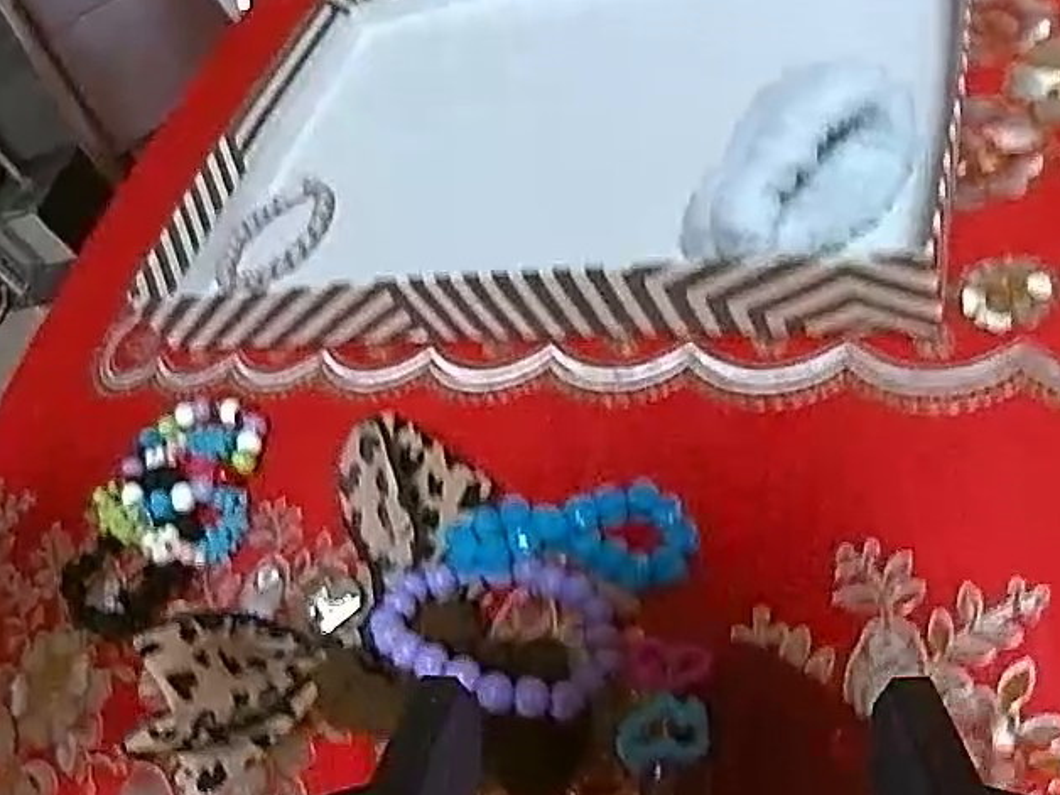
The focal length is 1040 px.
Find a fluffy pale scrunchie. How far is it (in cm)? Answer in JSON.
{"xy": [819, 154], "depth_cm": 31.0}
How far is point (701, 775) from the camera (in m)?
0.252
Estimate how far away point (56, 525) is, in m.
0.394
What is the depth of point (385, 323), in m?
0.363
